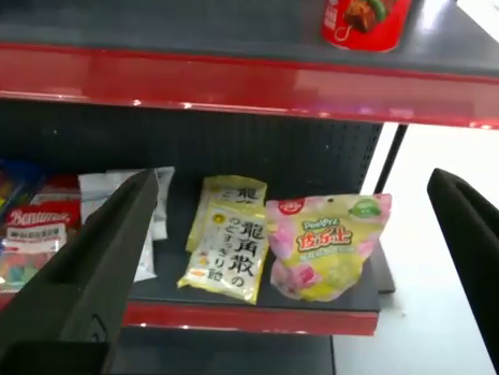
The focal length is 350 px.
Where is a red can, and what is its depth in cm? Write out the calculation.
Position in the image: (364, 22)
Edges: (322, 25), (402, 25)
Apparent size = 402 - 322 = 80 px
Physical size ~ 6.1 cm
Depth = focal length * physical size / apparent size = 350 * 6.1 / 80 = 26.7 cm
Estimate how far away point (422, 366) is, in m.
1.115
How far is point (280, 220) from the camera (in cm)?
49.0
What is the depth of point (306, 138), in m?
0.704
